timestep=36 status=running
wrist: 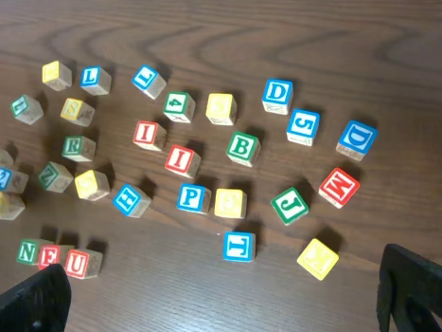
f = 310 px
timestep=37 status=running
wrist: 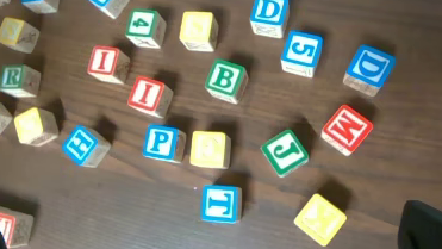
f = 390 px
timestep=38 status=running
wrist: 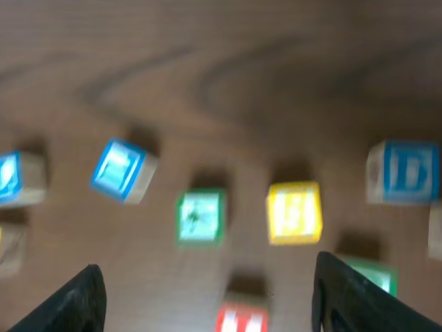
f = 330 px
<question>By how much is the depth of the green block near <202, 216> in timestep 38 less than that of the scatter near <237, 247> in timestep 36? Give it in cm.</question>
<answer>12.4 cm</answer>
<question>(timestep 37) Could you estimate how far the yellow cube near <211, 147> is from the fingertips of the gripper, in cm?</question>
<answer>25.1 cm</answer>
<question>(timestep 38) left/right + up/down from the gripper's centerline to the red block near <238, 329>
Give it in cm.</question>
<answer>2.3 cm to the right and 9.7 cm down</answer>
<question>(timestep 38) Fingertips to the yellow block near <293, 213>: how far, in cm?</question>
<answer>11.9 cm</answer>
